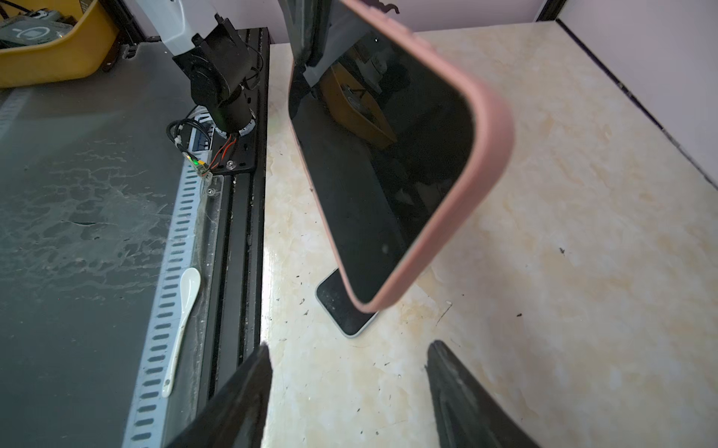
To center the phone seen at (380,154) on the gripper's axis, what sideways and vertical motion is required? 0.9 centimetres to the right; 6.9 centimetres up.
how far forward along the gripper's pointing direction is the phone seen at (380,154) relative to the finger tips Around 1.4 centimetres.
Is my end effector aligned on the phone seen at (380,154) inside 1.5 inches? No.
